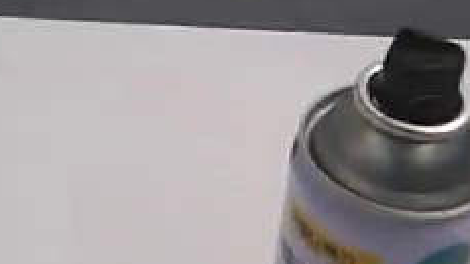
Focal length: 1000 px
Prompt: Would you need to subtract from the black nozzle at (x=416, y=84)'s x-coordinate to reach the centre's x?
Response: Yes.

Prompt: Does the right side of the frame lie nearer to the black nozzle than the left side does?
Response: Yes.

